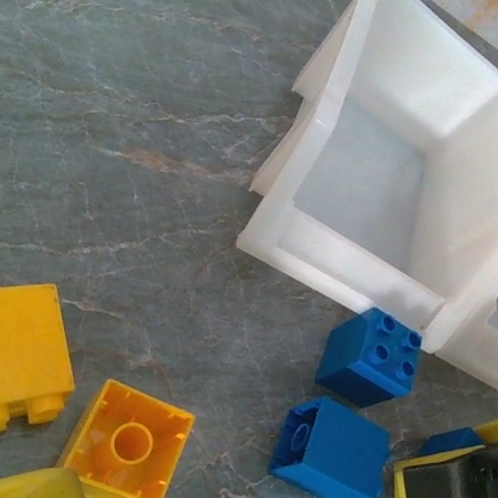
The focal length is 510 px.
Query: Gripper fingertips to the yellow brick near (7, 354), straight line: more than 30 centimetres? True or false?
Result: False
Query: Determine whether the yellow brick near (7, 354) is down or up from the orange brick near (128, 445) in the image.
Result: Up
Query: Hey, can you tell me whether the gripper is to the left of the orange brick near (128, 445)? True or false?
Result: False
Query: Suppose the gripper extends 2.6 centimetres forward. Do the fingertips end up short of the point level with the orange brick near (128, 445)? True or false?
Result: True
